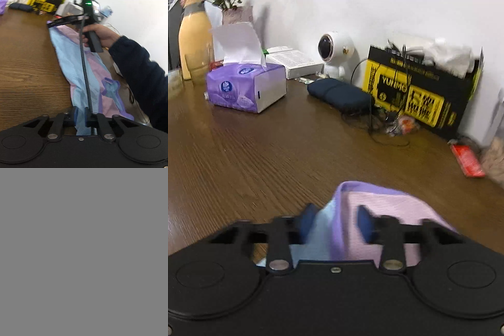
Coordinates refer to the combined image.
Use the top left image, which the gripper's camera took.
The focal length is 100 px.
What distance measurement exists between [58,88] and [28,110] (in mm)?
74

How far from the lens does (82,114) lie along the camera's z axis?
165 millimetres

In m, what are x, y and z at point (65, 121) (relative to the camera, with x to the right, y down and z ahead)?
(-0.019, 0.039, 0.095)

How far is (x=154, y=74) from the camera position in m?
0.199

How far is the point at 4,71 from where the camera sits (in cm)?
12.7

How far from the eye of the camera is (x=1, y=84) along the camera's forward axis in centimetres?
11.3

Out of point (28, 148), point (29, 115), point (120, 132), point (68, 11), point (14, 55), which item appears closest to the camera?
point (28, 148)

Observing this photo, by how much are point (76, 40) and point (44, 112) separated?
0.944ft

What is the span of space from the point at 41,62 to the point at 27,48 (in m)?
0.055

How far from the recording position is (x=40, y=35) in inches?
9.86

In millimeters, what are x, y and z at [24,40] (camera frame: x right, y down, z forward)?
(-154, -115, 199)

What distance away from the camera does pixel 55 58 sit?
0.226 meters

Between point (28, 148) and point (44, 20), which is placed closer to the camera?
point (28, 148)

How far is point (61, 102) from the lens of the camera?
0.166 m

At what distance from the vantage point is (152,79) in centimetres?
20.2

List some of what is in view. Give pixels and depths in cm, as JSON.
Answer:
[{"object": "brown wooden table", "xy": [14, 64], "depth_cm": 14.7}]

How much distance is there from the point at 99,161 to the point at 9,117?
12.7cm

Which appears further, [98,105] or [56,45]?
[56,45]
